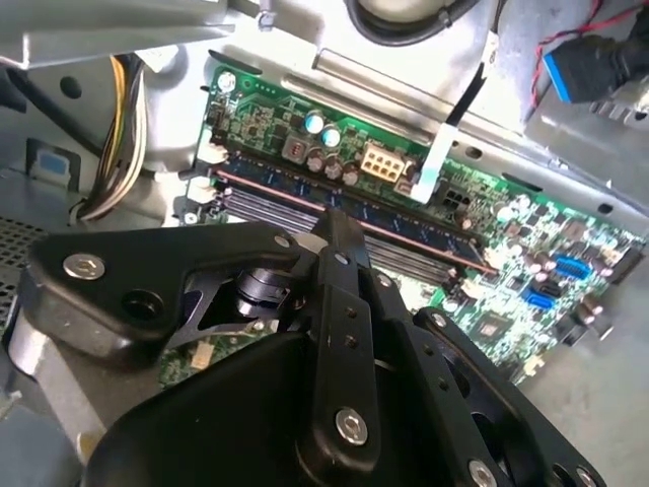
**please estimate depth for pixel 95,160**
20.7 cm

**Which is the far one, pixel 57,24 or pixel 348,85?**
pixel 348,85

**How far back from the lens is pixel 299,111?**
18.6 cm

**distance camera pixel 561,416**
24.0 cm

**Is pixel 613,156 out past 30 cm from the camera? Answer yes or no.**
no

**How far do you reckon pixel 638,272 is from pixel 299,111?**
20.4 cm

**Estimate depth: pixel 638,272.**
22.0 cm

**Based on this photo, what's the distance between pixel 57,24 and pixel 95,160?**
16.6 cm

